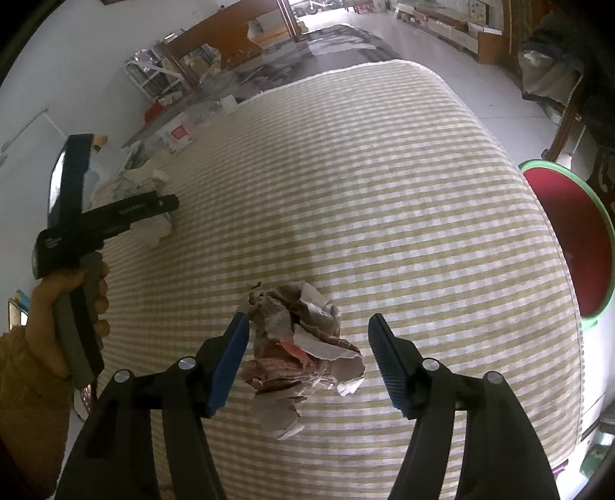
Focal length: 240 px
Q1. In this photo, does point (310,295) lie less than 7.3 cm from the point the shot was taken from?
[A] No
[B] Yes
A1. [A] No

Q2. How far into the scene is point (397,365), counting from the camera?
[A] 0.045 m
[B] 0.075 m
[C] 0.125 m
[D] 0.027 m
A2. [B] 0.075 m

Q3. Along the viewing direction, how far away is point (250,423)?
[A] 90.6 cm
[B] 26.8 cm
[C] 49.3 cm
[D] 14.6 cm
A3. [D] 14.6 cm

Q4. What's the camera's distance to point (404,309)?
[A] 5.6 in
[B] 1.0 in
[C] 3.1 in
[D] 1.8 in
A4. [A] 5.6 in

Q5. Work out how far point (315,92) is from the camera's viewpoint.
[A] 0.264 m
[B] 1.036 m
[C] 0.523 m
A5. [A] 0.264 m

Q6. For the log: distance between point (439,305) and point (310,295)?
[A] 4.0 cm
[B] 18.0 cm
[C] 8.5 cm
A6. [C] 8.5 cm

